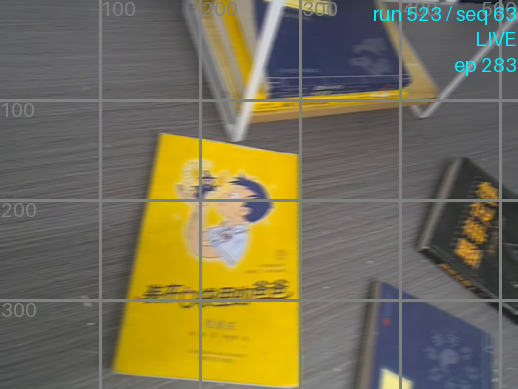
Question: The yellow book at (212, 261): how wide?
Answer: Roughly 14cm.

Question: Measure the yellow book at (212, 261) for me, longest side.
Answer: Somewhere around 21cm.

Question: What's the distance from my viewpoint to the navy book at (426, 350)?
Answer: It's about 32cm away.

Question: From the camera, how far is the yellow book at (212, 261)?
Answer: The depth is 30cm.

